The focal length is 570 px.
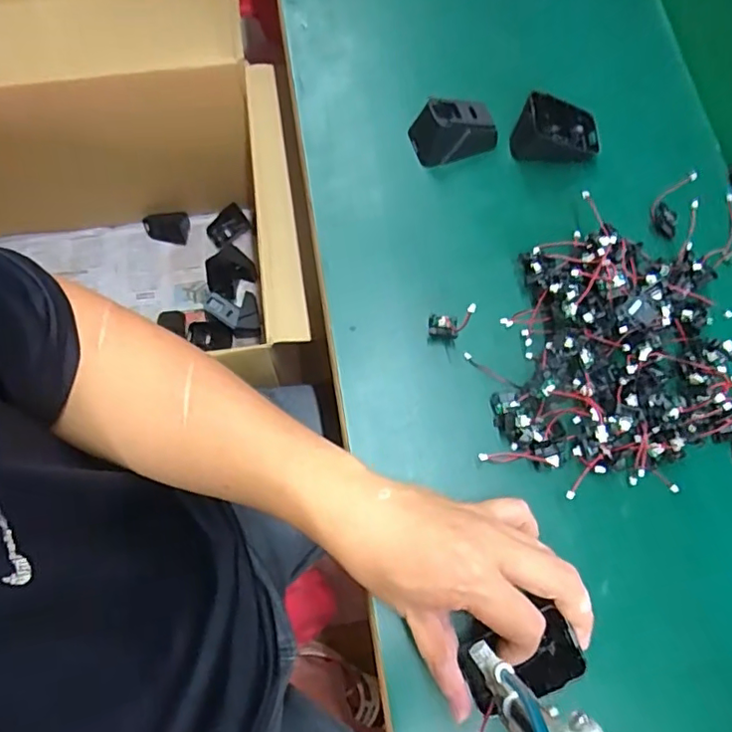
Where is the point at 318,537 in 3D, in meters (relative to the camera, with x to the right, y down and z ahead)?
(-0.029, 0.104, 0.344)

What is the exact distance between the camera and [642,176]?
0.454 m

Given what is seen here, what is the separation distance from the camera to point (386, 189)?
1.525 ft

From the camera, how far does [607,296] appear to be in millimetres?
406

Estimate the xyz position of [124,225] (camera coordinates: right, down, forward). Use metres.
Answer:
(-0.383, -0.223, 0.900)

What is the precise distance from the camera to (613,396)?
0.394 metres

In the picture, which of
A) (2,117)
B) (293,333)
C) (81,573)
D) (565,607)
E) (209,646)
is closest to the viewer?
(81,573)

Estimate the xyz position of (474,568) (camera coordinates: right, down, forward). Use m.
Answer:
(0.059, 0.110, 0.309)

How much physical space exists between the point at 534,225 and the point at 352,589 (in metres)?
0.795

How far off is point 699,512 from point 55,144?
0.792 meters

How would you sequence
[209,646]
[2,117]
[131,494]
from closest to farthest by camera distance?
[131,494] < [209,646] < [2,117]

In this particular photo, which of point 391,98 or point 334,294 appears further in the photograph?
point 391,98

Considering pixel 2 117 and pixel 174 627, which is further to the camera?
pixel 2 117

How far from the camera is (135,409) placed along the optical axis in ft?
1.128

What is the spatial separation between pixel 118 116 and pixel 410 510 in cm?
60.0

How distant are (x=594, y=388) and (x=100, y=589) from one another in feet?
1.087

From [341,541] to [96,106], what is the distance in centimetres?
59.4

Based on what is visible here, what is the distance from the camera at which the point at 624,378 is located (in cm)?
39.1

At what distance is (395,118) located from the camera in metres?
0.484

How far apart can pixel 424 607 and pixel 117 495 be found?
196mm

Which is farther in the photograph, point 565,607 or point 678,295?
point 678,295

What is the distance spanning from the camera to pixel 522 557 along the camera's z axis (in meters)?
0.324

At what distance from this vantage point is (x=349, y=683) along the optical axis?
0.945 metres
